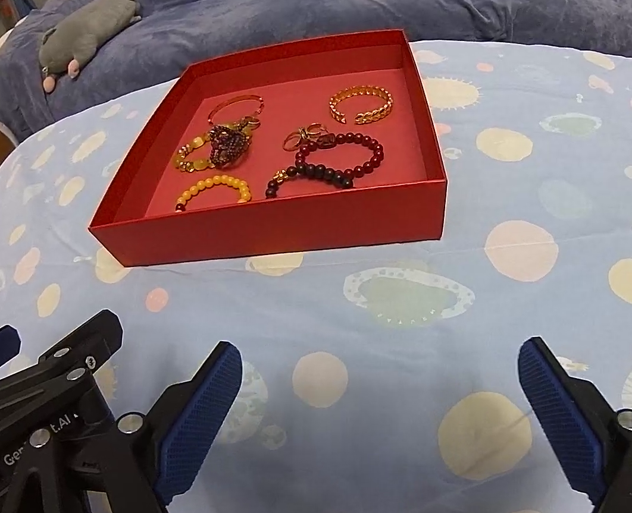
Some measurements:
depth from camera for the surface at column 406, row 260
21.7 centimeters
Check if the surface at column 438, row 172 is closer to camera than the surface at column 342, row 437. (yes/no)
No
In this picture, how far from the camera is the surface at column 606, row 29?
58.4 centimeters
